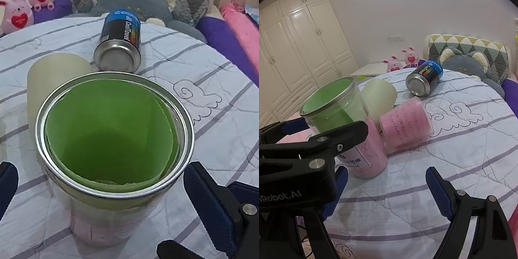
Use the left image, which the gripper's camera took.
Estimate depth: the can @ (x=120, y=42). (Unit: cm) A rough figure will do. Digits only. 27
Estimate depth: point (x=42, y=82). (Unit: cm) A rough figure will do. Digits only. 20
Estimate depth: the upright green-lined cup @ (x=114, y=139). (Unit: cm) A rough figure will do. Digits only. 13
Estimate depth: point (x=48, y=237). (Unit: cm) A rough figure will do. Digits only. 17
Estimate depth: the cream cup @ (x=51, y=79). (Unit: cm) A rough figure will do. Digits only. 20
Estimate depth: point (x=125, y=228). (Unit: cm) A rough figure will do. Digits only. 12
